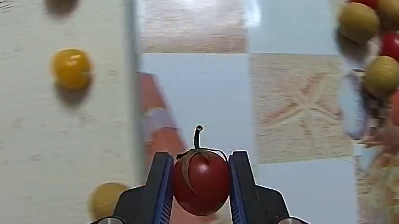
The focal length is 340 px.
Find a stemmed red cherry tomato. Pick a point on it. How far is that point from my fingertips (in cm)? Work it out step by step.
Where the fingertips would meet: at (200, 162), depth ~ 13.1 cm
Stemmed red cherry tomato: at (201, 186), depth ~ 10.7 cm
Forward = object depth - fingertip depth = 10.7 - 13.1 = -2.4 cm
Right of the fingertips ~ 0.0 cm
Down from the fingertips ~ 0.2 cm
Straight-line distance = sqrt(forward**2 + right**2 + down**2) = sqrt((-2.4)**2 + 0.0**2 + 0.2**2) = 2.4 cm
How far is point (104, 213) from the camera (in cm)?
14.5
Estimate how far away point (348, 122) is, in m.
0.196
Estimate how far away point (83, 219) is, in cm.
16.0
